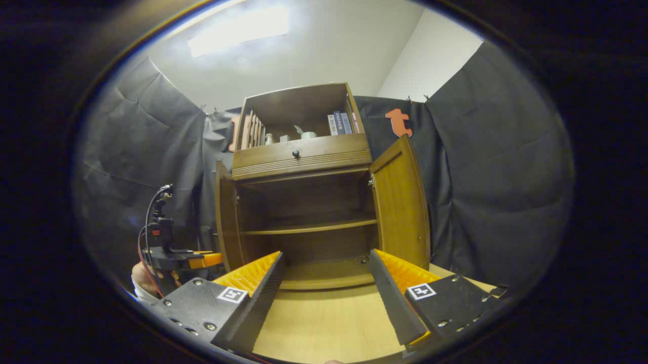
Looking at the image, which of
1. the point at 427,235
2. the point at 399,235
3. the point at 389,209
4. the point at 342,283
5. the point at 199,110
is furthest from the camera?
the point at 199,110

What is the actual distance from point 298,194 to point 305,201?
0.06 m

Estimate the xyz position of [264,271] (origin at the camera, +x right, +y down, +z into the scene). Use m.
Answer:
(-0.047, 0.075, 0.103)

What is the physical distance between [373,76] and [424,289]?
255.5 centimetres

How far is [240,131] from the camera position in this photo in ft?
2.12

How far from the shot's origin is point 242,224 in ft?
1.82

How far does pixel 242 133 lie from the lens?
0.67m

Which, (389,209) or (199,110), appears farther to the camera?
(199,110)

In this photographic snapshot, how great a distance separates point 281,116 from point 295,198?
2.004 feet

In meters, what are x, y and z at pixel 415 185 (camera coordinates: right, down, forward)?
(0.187, -0.002, 0.298)

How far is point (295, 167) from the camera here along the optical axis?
0.57 metres

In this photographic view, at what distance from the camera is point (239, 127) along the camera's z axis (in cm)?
64.9

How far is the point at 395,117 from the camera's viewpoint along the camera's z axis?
3.357 ft

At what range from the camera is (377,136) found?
39.34 inches

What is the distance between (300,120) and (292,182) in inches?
23.66

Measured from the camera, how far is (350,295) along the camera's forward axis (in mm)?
519

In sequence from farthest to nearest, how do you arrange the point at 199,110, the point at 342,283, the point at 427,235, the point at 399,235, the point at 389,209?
the point at 199,110, the point at 342,283, the point at 389,209, the point at 399,235, the point at 427,235

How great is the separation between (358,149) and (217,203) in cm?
52.6

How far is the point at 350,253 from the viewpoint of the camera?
86.7cm

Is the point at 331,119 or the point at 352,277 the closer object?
the point at 352,277

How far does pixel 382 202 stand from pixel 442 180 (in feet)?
2.56

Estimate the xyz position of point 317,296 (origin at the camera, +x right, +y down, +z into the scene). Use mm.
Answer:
(-34, 539, 546)

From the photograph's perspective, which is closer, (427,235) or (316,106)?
(427,235)
